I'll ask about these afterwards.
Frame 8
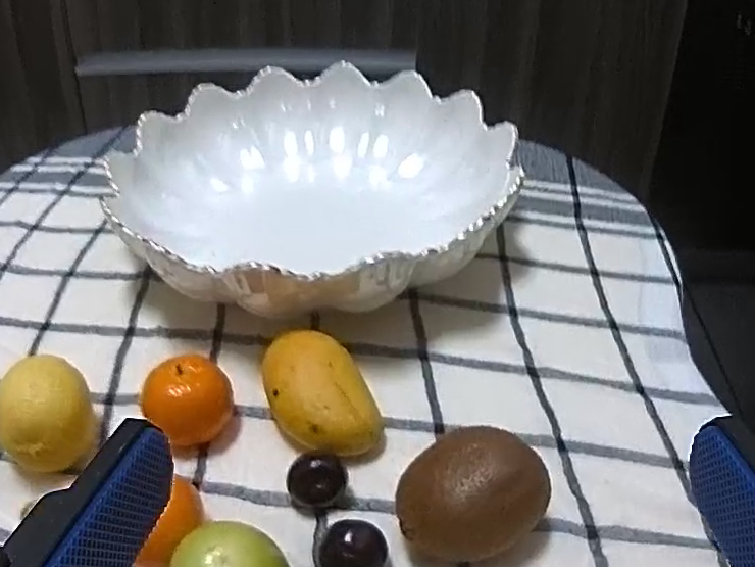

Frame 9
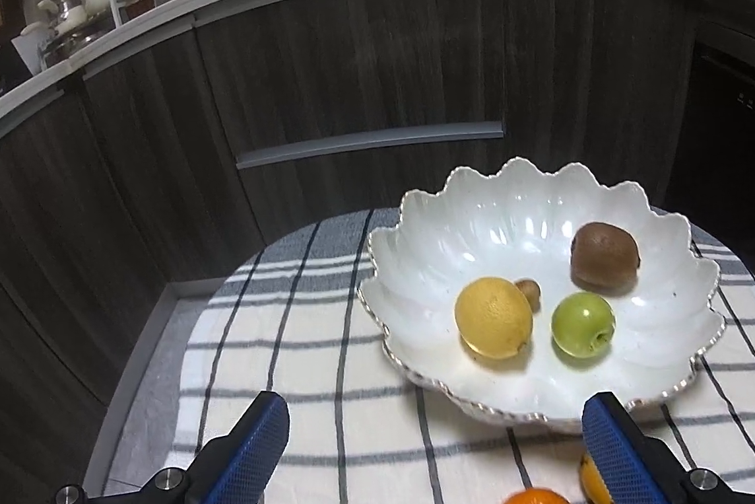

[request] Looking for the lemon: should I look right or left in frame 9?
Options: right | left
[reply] right
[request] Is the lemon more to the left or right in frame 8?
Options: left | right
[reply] left
